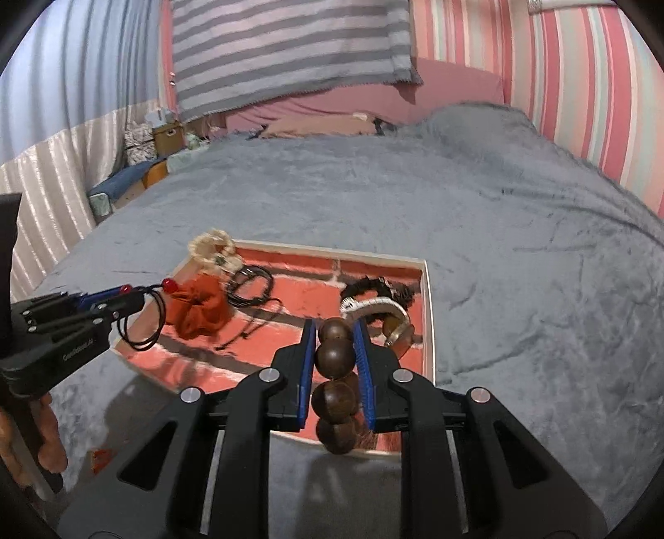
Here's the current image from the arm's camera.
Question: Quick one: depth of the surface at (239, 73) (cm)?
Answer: Somewhere near 130.3 cm.

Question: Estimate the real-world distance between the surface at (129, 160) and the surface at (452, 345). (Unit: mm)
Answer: The distance is about 2237 mm.

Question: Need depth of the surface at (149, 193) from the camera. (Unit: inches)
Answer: Close to 28.5 in.

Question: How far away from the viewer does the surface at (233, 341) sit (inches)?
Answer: Its depth is about 10.3 in.

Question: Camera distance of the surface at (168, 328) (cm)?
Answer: About 27.1 cm.

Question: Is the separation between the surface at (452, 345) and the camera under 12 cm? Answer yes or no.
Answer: no

